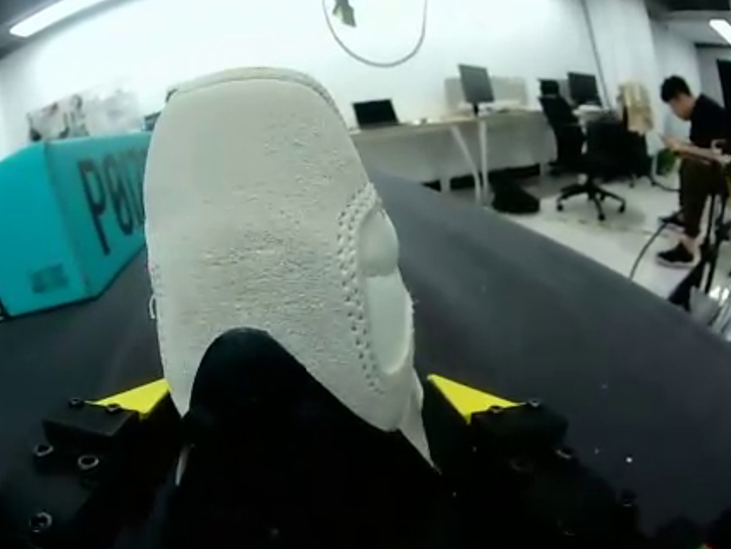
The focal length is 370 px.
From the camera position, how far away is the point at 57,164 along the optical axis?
225 mm

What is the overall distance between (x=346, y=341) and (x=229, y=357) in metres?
0.03

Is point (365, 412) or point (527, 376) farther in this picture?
point (527, 376)

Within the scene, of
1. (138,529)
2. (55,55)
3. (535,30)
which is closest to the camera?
(138,529)

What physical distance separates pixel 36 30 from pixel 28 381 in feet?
12.24

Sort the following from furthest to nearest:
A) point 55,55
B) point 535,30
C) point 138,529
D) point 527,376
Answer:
point 535,30 → point 55,55 → point 527,376 → point 138,529

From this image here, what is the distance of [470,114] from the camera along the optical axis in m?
2.98

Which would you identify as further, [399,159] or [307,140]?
[399,159]

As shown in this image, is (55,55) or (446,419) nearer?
(446,419)

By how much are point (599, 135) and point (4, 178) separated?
373.1cm

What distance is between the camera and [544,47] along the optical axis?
3.21 meters

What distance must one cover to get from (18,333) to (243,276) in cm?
32.0

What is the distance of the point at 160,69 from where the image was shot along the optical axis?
2.36 meters

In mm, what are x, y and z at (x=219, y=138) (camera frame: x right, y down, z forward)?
(-36, -34, 81)

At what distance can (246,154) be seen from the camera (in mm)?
82

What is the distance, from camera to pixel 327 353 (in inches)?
3.43

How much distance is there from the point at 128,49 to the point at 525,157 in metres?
4.10

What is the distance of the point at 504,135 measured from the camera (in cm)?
342.4

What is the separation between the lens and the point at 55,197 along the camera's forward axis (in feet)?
0.73

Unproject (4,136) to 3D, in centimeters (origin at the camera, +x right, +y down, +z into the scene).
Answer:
(-350.0, -134.1, 202.6)

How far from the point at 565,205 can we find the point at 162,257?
320.7 centimetres

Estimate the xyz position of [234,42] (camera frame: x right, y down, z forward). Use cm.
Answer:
(-103.7, -196.7, 246.5)

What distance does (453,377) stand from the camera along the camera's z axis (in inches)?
5.93
